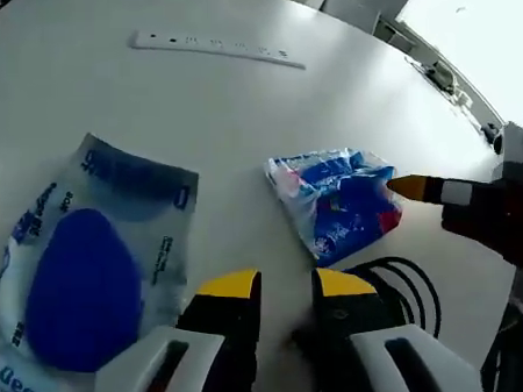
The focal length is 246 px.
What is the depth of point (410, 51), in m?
2.17
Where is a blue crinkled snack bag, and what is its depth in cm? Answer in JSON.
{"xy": [336, 205], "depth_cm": 20.8}
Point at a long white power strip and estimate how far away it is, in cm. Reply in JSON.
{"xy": [215, 49], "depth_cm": 32.5}
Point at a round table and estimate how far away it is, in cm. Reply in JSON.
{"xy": [256, 108], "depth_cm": 27.6}
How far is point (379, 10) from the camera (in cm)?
240.0
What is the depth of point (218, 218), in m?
0.17
